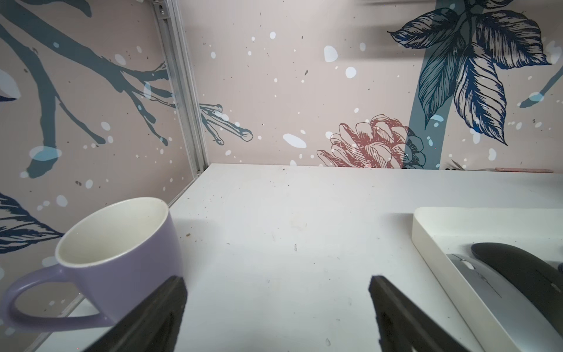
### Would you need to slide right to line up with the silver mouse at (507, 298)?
yes

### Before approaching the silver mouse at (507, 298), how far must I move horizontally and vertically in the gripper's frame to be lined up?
right: 0.215 m / down: 0.095 m

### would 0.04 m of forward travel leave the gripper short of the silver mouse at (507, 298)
yes

